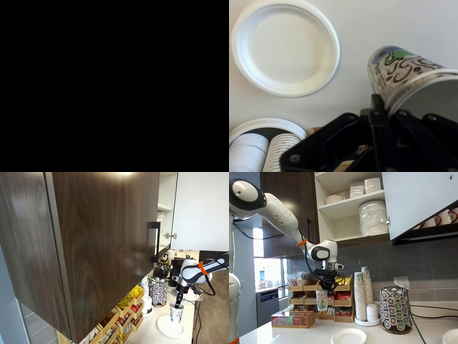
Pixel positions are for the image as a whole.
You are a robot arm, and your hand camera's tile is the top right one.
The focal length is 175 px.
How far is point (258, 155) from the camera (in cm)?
40.5
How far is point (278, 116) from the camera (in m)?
0.468
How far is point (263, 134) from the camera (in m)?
0.447
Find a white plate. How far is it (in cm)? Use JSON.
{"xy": [285, 50], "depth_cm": 39.0}
